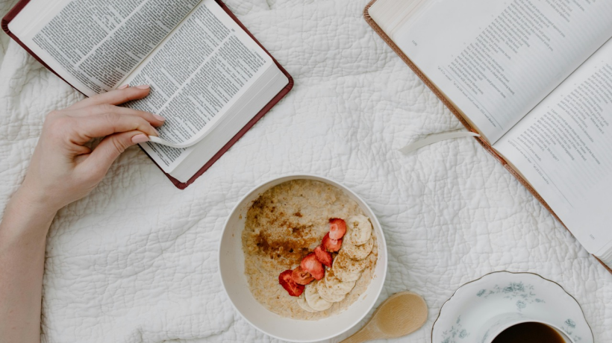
Query: How far is the banana slice seen at x=348, y=267 from where the picture was taken?
Result: roughly 22.4 in
Query: Not the pixel distance, the real one: how far is the banana slice seen at x=348, y=267 from the spot at x=257, y=285?
Result: roughly 3.7 in
Query: I'm checking: the spot at x=597, y=116 further than 36 in from the camera? Write 1 for yes and 0 for no.
Result: 0
Query: Judging from the image, how far is the spot at x=104, y=203 from the spot at x=332, y=137?
Result: roughly 9.4 in
Query: What depth does the camera see the spot at x=257, y=285 at?
Result: roughly 23.2 in
